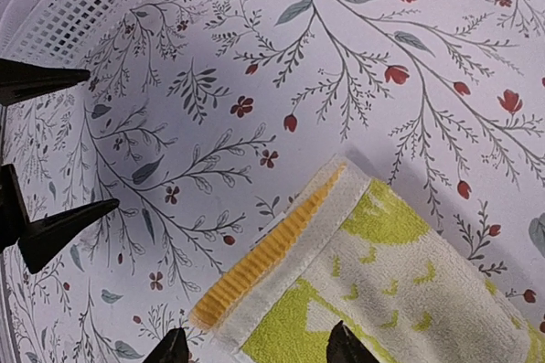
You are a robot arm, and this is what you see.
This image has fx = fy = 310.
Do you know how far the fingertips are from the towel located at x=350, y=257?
6.2cm
